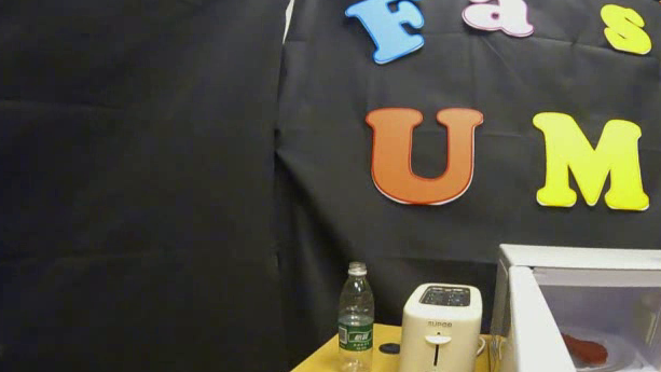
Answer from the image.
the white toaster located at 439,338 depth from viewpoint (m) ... 0.401
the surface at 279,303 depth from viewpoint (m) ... 0.867
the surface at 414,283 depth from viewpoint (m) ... 0.807
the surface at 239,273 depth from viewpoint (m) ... 0.792
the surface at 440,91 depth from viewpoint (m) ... 0.882
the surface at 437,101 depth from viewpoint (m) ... 0.880
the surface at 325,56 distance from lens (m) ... 0.996
